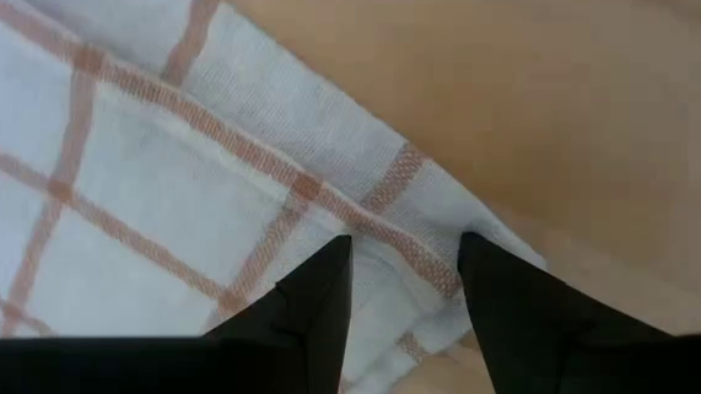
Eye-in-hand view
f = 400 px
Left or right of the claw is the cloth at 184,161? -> Left, judging by the image.
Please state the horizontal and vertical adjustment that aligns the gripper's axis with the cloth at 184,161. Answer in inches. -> It's 2.5 in to the left and 0.9 in up.
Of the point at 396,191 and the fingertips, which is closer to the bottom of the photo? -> The fingertips are closer to the bottom edge than the point at 396,191.
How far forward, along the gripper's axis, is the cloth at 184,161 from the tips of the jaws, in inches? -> About 0.5 in.
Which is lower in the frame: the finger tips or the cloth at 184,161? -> The finger tips are lower in the frame.
